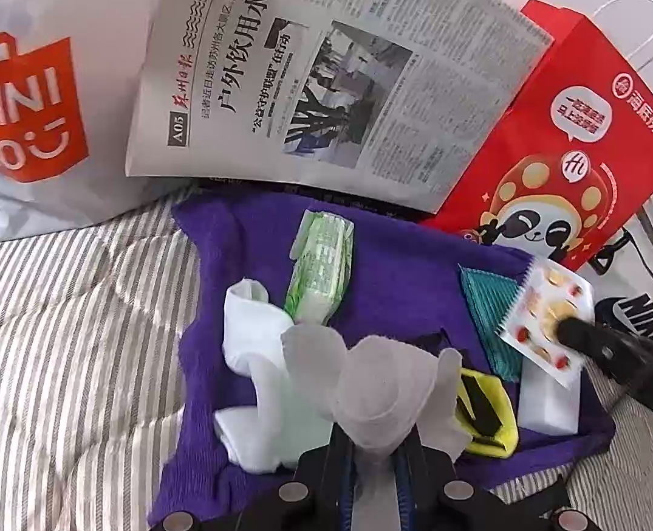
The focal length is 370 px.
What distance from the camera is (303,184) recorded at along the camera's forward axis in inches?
11.37

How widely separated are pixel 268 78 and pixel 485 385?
25.3cm

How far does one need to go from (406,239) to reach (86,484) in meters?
0.297

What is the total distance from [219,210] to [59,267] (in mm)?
125

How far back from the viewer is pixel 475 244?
0.342 metres

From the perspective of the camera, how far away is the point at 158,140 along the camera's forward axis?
18.5 cm

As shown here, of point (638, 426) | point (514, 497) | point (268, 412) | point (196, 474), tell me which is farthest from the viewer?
point (638, 426)

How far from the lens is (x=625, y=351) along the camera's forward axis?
0.465 feet

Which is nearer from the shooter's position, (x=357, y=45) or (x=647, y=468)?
(x=357, y=45)

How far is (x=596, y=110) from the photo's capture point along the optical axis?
0.817ft

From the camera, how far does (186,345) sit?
0.613ft

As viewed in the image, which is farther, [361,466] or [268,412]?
[268,412]

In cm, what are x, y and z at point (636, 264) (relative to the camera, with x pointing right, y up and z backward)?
(37.7, 1.8, -34.5)

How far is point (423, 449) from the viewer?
0.087 metres

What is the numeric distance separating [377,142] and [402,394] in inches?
8.74

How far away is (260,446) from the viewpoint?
144 millimetres

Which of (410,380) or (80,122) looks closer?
(410,380)

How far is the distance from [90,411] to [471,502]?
0.197 meters

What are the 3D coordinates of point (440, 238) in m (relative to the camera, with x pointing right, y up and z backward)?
(0.103, 0.026, -0.328)

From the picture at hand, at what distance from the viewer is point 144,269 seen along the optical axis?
9.52 inches

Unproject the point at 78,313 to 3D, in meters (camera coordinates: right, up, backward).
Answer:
(-0.161, -0.023, -0.202)

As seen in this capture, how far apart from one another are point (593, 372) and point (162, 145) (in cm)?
48.1

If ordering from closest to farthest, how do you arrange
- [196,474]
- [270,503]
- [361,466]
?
[270,503] → [361,466] → [196,474]
